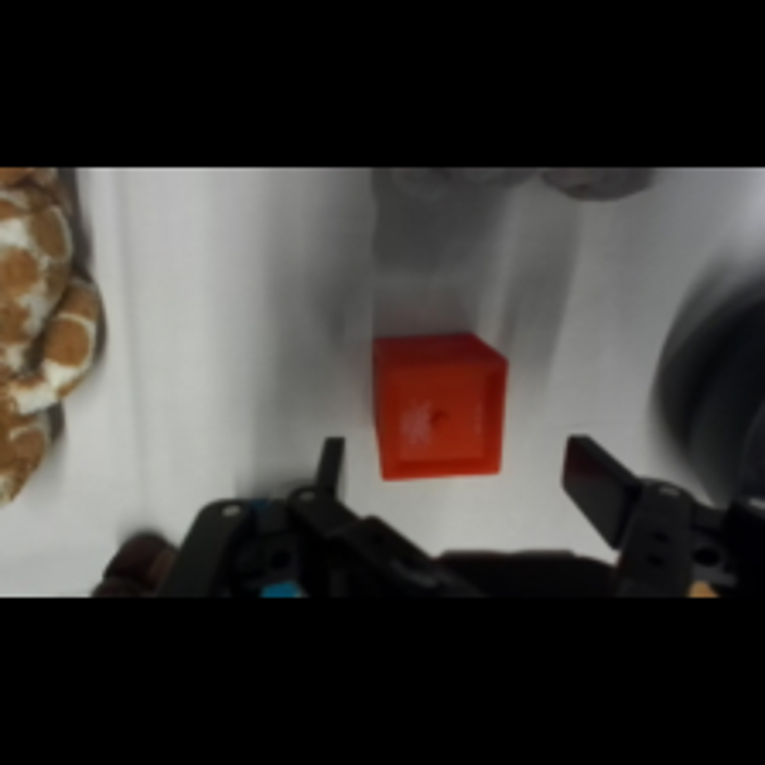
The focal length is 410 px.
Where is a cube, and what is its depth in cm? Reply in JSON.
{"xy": [438, 404], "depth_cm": 17.9}
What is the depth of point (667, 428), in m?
0.245
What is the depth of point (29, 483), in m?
0.235
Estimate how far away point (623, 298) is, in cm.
21.8
